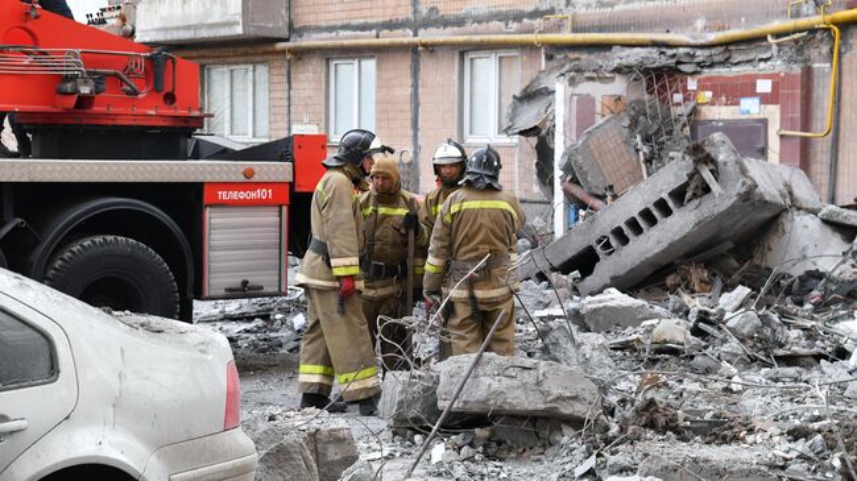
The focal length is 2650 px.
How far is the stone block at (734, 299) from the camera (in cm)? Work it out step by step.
Edges: (748, 287), (724, 312)
Actual size ≈ 28.7 cm
Size in the image = √((748 - 724)² + (312 - 287)²) = 35 px
Distance from the camera = focal length × actual size / size in the image = 2650 × 28.7 / 35 = 2173.0 cm
